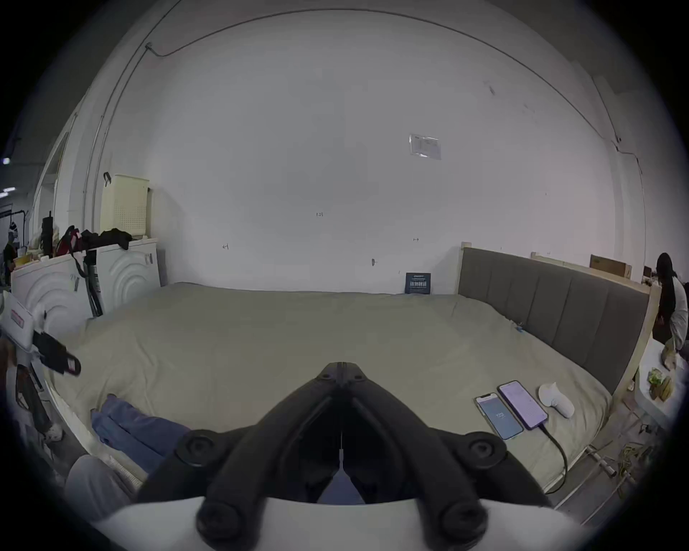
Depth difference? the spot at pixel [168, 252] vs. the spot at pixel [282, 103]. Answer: 7.0 inches
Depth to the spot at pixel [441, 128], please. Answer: 42.0 inches
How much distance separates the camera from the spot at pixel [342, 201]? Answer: 46.1 inches
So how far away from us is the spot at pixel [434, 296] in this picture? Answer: 44.7 inches
